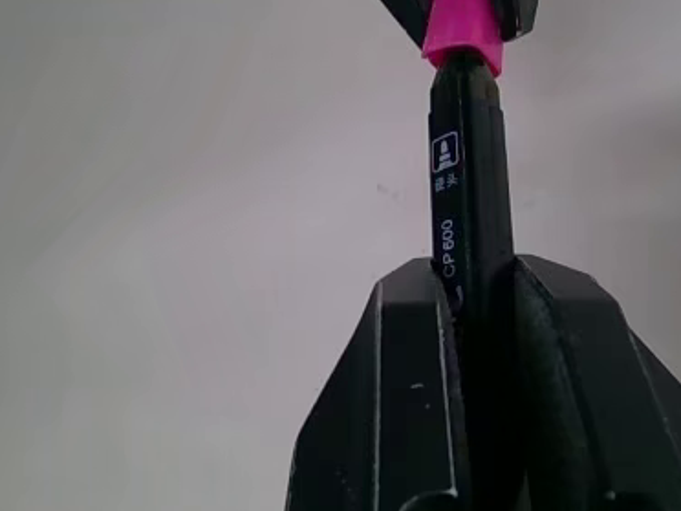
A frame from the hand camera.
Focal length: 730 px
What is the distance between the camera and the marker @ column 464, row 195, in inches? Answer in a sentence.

In camera coordinates, the marker @ column 464, row 195 has a depth of 3.8 inches.

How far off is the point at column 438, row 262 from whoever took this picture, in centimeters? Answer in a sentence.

The estimated depth of the point at column 438, row 262 from the camera is 9.6 centimeters.

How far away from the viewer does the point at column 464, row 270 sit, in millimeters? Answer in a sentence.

The point at column 464, row 270 has a depth from the camera of 92 millimeters.

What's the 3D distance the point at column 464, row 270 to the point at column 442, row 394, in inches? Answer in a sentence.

Taking depth into account, the point at column 464, row 270 and the point at column 442, row 394 are 1.2 inches apart.

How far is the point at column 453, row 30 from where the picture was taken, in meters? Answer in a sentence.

Relative to the camera, the point at column 453, row 30 sits at a depth of 0.107 meters.

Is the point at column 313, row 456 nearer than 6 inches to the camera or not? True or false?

true

